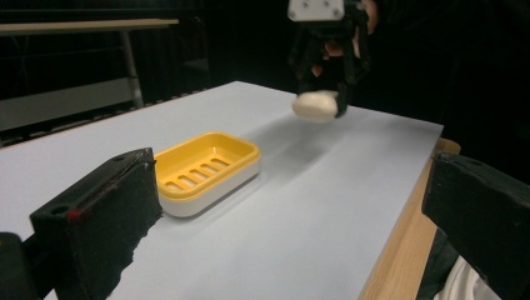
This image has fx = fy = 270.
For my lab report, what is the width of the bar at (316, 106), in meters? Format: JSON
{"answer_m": 0.034}
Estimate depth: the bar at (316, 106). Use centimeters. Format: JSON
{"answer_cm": 29.8}
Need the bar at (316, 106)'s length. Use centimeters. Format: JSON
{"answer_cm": 4.9}
